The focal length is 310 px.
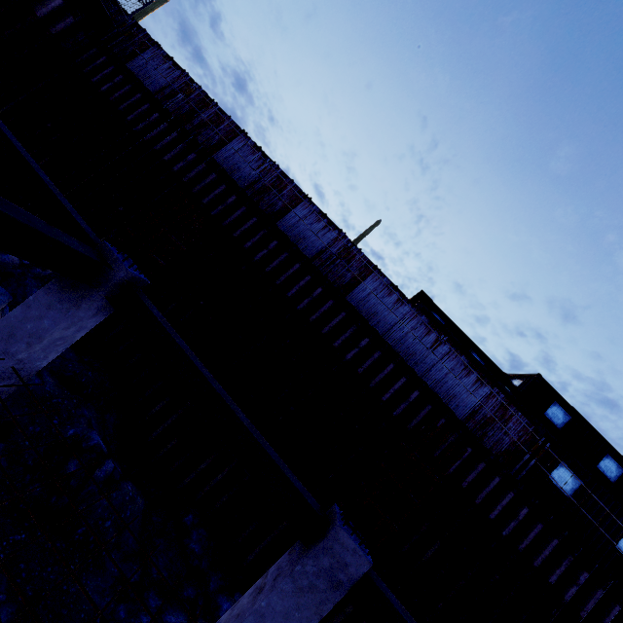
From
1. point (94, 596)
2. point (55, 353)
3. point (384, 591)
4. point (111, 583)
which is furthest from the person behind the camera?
point (111, 583)

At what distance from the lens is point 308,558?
12.4 feet

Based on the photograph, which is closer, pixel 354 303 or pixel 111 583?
pixel 111 583

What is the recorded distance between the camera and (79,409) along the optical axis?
6.80 m

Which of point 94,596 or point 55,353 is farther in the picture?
point 94,596

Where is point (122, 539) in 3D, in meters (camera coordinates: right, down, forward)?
(-3.81, 4.60, 6.27)

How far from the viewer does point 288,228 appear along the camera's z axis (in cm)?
1222

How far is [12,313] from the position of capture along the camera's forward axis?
14.2ft

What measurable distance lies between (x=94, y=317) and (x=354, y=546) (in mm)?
4817

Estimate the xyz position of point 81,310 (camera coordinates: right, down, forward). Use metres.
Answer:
(-3.24, -0.02, 4.38)

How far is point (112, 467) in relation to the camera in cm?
643

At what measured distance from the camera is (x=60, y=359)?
24.8 feet

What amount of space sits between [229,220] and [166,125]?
402cm

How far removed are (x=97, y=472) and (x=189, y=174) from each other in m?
8.40

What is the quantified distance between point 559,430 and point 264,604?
48.4 feet

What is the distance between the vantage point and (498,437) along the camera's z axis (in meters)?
10.8

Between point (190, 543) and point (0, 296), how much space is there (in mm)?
6737

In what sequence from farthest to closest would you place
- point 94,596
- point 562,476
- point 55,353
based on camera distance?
point 562,476 → point 94,596 → point 55,353

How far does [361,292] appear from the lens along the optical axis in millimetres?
11758

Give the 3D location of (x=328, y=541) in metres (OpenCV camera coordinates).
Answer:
(0.21, 2.82, 3.82)

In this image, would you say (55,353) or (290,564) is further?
(55,353)

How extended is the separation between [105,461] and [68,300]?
3810mm

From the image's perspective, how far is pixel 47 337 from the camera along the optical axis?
4.31 m
